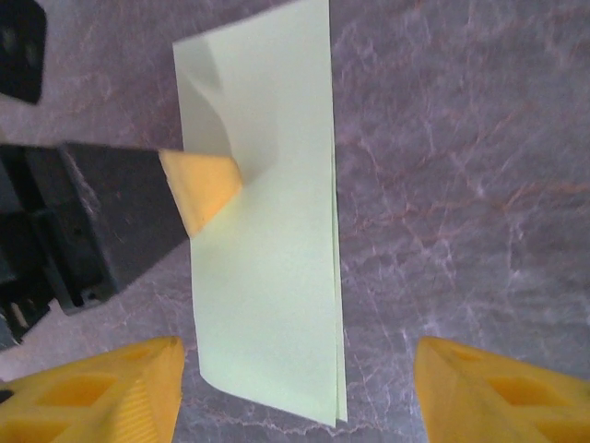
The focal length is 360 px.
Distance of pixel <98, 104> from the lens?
10.5in.
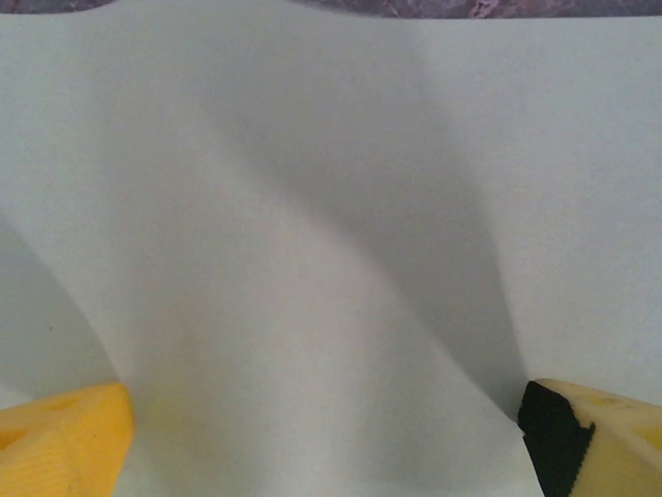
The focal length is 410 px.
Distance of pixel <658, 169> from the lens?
3.4in.
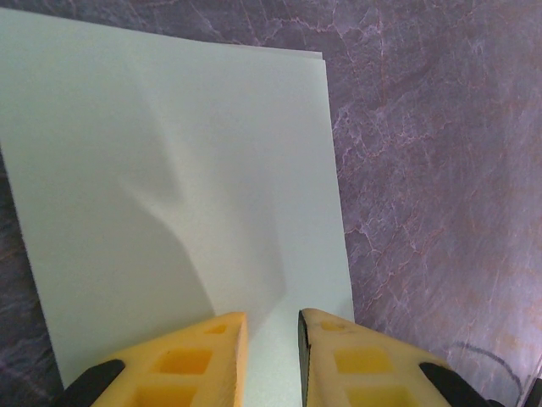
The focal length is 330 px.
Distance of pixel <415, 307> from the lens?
6.9in.
